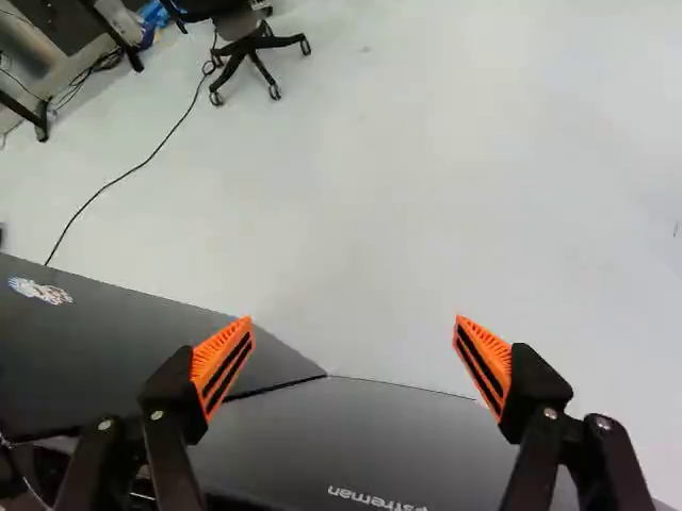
### distance camera the surface at [476, 14]
approximately 4.5 feet

### distance camera the surface at [164, 229]
approximately 4.1 feet

### distance camera the surface at [391, 132]
approximately 3.9 feet

### distance camera the surface at [117, 122]
approximately 5.4 feet

### distance camera the surface at [516, 12]
approximately 4.3 feet

### distance camera the surface at [156, 252]
approximately 4.0 feet

### 10 feet: is the surface at [394, 58] farther than that from the camera?
no

### What's the length of the vector from the surface at [476, 14] to the surface at [164, 229]?
approximately 6.7 feet

